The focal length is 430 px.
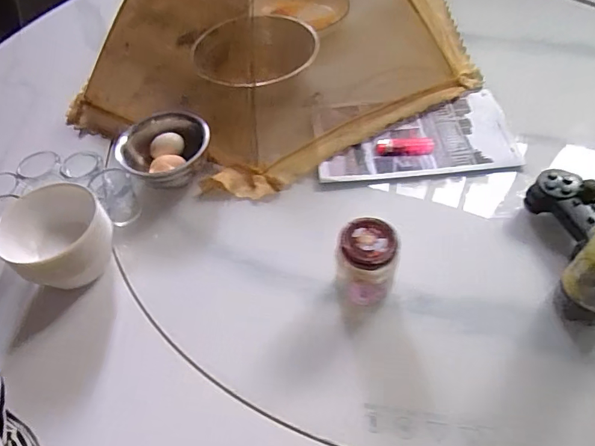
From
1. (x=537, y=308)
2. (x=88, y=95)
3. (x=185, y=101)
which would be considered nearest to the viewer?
(x=537, y=308)

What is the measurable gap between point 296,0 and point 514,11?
604 millimetres

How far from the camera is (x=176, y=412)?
1.423 ft

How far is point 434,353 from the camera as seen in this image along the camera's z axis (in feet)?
1.528

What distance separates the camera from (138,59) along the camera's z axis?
0.699 metres

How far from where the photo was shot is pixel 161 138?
25.09 inches

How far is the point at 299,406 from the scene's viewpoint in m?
0.434

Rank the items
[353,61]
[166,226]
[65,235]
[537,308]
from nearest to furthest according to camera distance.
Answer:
[537,308] → [65,235] → [166,226] → [353,61]

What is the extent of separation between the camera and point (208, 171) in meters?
0.649

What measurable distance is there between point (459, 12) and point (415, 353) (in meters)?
0.983

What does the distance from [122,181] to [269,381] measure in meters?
0.350

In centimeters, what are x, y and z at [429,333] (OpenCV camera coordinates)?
(14.4, 12.2, 47.8)

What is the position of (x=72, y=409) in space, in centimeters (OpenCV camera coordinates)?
(-23.3, 19.2, 44.0)

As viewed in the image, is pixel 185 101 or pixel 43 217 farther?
pixel 185 101

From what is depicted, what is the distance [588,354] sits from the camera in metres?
0.459

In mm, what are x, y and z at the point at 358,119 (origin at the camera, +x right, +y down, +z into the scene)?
(94, -162, 678)

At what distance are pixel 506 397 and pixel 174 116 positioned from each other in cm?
55.0

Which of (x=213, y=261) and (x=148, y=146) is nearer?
(x=213, y=261)

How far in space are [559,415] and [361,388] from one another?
0.190m

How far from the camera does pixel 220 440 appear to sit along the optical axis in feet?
1.361

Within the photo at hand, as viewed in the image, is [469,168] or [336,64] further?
[336,64]

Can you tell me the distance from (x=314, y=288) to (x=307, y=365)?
9.0 cm

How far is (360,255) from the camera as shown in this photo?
1.393 feet
